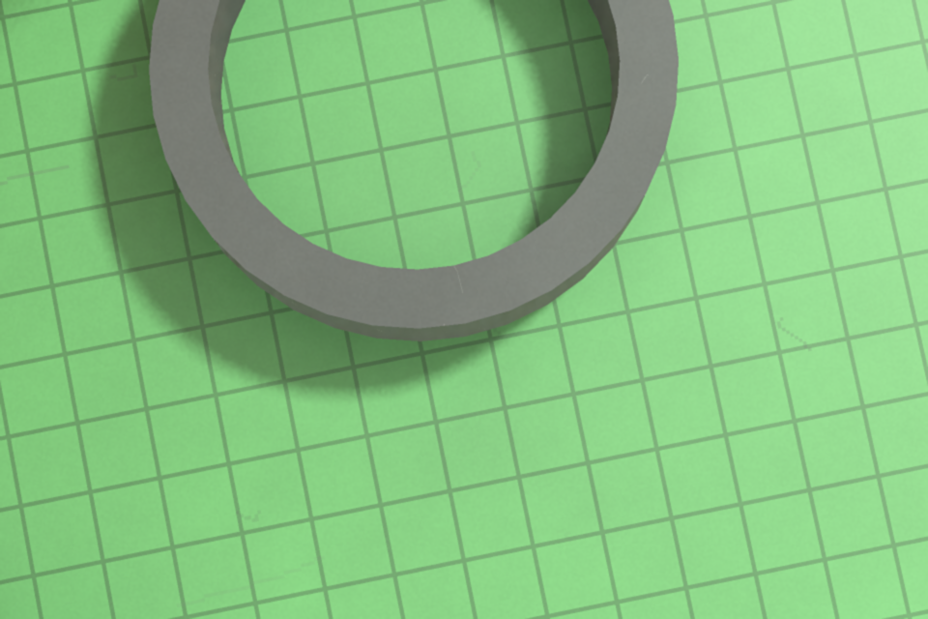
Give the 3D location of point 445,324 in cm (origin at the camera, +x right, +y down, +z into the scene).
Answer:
(-0.3, 0.3, 43.5)

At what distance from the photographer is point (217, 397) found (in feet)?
1.501

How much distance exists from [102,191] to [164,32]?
3.8 cm

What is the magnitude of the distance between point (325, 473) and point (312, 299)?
0.039 m

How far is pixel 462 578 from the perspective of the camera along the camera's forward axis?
45.4 centimetres

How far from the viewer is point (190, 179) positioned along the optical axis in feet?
1.436

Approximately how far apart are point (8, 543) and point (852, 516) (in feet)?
0.528

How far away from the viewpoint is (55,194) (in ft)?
1.515

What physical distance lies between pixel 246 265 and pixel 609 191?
68mm

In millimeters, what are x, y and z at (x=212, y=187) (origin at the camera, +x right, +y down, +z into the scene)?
(-46, -22, 438)

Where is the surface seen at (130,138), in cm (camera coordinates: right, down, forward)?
(-6.5, -3.3, 46.3)

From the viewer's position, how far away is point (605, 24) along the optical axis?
1.495 feet

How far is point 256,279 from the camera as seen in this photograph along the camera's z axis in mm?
442

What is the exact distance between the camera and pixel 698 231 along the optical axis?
461mm

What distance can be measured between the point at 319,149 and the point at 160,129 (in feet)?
0.120

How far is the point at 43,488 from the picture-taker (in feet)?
1.495

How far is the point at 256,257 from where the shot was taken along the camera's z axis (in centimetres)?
43.6
